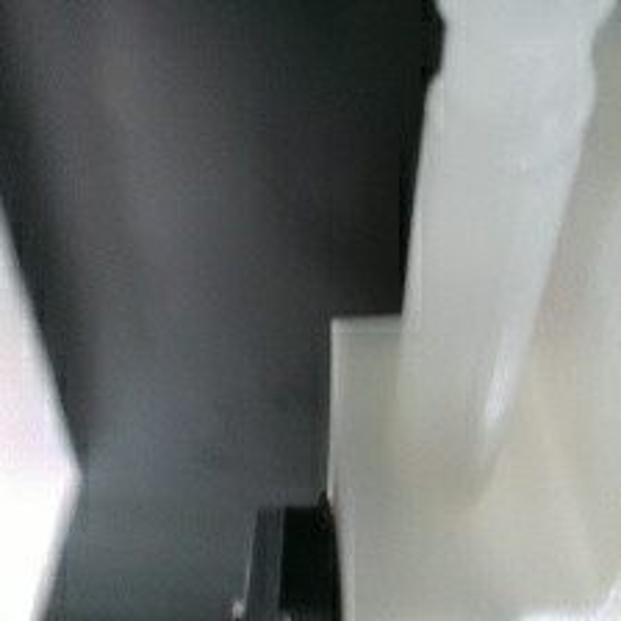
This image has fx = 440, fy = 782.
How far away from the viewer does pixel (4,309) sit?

Close to 0.108m.

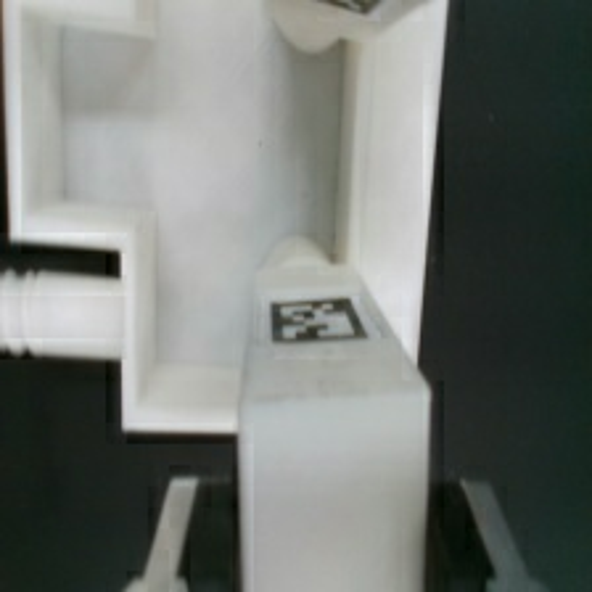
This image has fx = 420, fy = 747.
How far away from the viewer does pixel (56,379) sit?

Close to 0.153m.

